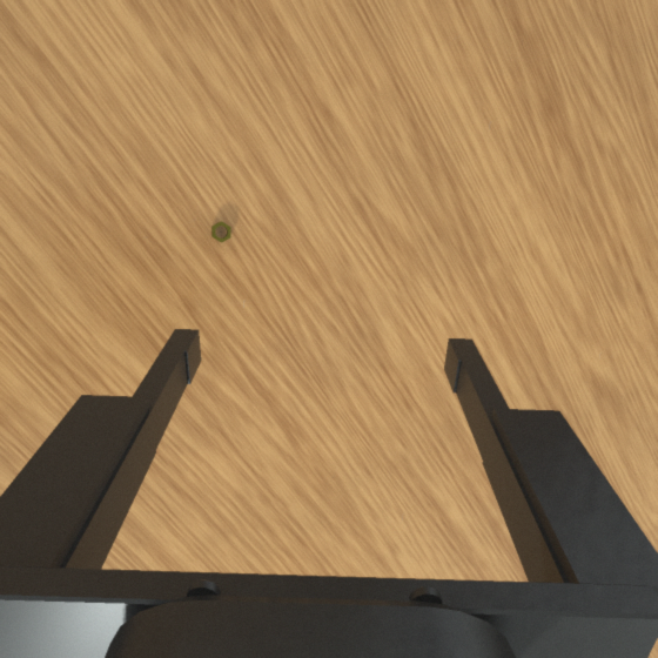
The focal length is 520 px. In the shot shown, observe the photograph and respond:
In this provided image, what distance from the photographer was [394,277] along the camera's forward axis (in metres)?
0.308

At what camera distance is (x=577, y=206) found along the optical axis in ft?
1.100

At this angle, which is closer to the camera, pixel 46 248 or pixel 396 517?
pixel 46 248

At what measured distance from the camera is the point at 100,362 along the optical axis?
0.270 m

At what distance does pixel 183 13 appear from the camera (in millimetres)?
249

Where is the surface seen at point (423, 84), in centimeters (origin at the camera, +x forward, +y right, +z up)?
(29.0, 5.3, 13.8)

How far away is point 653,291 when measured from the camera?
368 millimetres

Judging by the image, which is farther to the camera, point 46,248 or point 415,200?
point 415,200

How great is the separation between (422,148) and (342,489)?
213 millimetres

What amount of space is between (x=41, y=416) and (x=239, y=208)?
0.489 ft

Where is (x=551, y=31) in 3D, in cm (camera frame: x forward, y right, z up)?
(30.6, 13.2, 17.6)

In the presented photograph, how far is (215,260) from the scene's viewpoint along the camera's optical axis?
277mm

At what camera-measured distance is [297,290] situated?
0.293 meters

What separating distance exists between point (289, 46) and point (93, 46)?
0.309 feet

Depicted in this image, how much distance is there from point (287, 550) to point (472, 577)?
144 mm

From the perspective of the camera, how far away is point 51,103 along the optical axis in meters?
0.241

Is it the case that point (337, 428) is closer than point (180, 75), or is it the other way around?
point (180, 75)
